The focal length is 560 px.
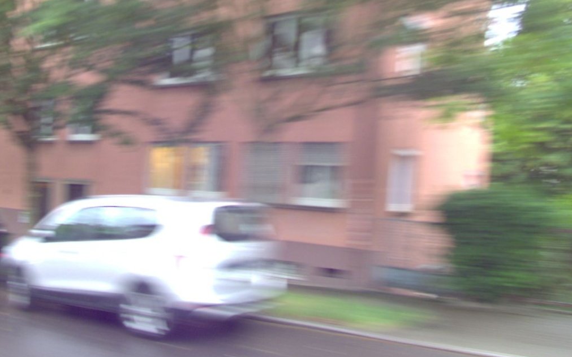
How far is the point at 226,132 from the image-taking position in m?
13.8

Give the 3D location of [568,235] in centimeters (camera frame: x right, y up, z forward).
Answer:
(466, -94, 1016)

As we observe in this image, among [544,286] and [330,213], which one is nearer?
[544,286]

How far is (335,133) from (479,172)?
981cm

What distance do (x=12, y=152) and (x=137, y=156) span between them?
570 cm

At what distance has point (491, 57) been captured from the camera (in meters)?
8.77

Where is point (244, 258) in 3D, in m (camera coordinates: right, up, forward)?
(-0.49, -0.91, 6.51)

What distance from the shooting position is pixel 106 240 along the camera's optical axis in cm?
677

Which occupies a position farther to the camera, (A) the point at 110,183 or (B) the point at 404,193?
(A) the point at 110,183

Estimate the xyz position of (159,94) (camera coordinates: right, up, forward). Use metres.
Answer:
(-3.41, 2.20, 14.93)

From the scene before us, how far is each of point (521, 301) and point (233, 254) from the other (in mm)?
6288

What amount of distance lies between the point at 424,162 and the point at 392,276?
376cm

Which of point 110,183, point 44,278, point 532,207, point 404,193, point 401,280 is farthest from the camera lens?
point 110,183

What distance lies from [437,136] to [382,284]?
16.8ft

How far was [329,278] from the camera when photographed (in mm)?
12338

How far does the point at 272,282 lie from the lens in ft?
23.5

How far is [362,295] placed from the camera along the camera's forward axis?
11.8m

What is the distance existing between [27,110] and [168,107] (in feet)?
12.3

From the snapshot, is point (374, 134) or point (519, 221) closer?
point (519, 221)

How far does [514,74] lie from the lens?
33.1ft

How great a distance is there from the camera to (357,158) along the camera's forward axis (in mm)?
12223

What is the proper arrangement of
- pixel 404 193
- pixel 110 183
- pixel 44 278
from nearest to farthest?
pixel 44 278, pixel 404 193, pixel 110 183

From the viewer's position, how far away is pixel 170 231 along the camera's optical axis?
20.6ft
